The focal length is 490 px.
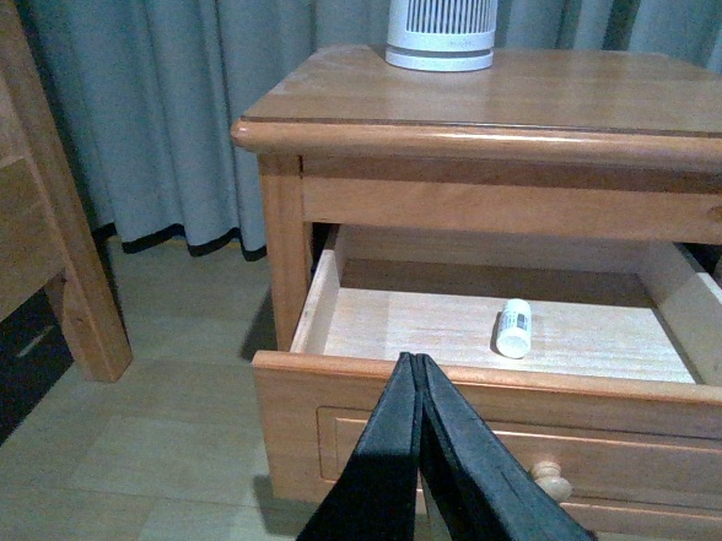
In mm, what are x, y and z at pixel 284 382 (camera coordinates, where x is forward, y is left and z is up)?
(295, 46, -67)

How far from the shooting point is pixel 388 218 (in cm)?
42.1

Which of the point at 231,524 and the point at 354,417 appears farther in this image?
the point at 231,524

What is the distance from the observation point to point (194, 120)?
980mm

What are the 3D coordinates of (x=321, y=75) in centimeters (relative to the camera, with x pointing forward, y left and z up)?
(52.5, 4.3, 21.0)

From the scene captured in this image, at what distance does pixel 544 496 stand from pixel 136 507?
0.685 meters

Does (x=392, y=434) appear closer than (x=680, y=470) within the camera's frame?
Yes

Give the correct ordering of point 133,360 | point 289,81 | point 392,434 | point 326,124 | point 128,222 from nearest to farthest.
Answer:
point 392,434, point 326,124, point 289,81, point 133,360, point 128,222

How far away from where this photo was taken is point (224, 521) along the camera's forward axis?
0.597 metres

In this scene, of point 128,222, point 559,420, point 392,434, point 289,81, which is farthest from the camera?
point 128,222

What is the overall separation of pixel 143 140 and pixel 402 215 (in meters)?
0.826

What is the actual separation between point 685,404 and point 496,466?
0.267m

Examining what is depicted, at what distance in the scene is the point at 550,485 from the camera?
0.295m

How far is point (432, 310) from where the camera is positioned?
50.6 cm

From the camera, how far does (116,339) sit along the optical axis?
0.796 metres

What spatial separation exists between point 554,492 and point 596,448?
1.48 inches

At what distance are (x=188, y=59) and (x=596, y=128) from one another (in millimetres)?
808

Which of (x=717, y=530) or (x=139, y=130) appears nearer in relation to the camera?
(x=717, y=530)

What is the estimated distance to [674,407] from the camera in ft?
0.901

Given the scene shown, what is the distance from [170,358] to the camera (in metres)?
0.842

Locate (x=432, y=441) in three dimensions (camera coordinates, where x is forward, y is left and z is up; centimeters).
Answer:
(8.0, -1.2, -2.8)

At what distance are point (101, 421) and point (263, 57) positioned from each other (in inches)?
27.06

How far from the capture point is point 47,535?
584 millimetres
